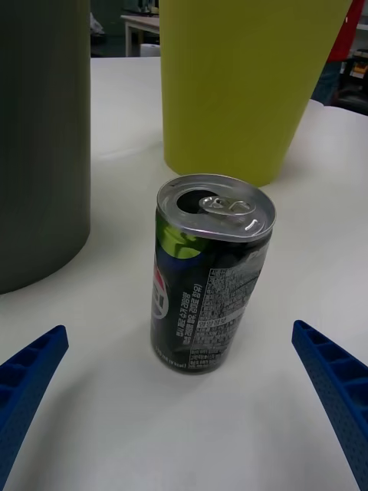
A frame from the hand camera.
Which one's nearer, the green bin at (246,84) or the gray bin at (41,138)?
The nearer one is the gray bin.
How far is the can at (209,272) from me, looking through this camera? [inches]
Depth: 4.9 in.
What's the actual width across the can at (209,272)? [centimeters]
I'd estimate 4.9 cm.
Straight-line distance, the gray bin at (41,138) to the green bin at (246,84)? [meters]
0.199 m
